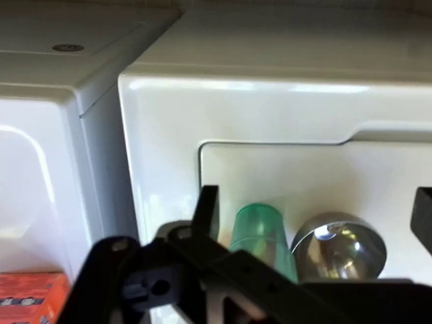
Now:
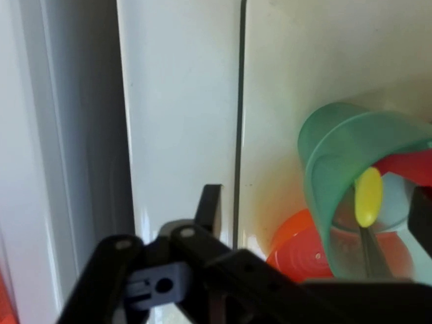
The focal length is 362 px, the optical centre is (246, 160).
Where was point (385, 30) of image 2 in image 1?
[283, 167]
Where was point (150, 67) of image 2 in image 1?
[147, 185]
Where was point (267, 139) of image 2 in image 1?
hidden
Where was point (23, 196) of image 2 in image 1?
[80, 244]
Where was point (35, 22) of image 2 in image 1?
[84, 156]
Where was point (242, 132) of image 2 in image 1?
hidden
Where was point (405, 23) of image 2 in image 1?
[295, 163]
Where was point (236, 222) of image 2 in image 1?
hidden
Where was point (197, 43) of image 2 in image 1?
[173, 173]
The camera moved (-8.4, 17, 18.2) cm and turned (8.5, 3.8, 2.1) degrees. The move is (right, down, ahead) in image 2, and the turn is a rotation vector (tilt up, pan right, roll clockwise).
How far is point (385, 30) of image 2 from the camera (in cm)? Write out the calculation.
Same point in image 1: (283, 167)
Lens distortion: small
Corrected for the turn = (283, 167) rotated by (-8.5, -3.8, -2.1) degrees = (260, 220)
Disparity in y = 220 - 30 = 190 px
Pixels from centre = 220 - 160 = 60 px
Depth = (focal length * move down - pixels from centre * move ahead) / disparity = (362 * 17 - 60 * 18.2) / 190 = (6154 - 1092) / 190 = 5062 / 190 = 26.6 cm
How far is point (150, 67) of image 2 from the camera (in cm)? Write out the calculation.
Same point in image 1: (147, 185)
Lens distortion: small
Corrected for the turn = (147, 185) rotated by (-8.5, -3.8, -2.1) degrees = (120, 245)
Disparity in y = 245 - 67 = 178 px
Pixels from centre = 245 - 160 = 85 px
Depth = (focal length * move down - pixels from centre * move ahead) / disparity = (362 * 17 - 85 * 18.2) / 178 = (6154 - 1547) / 178 = 4607 / 178 = 25.9 cm
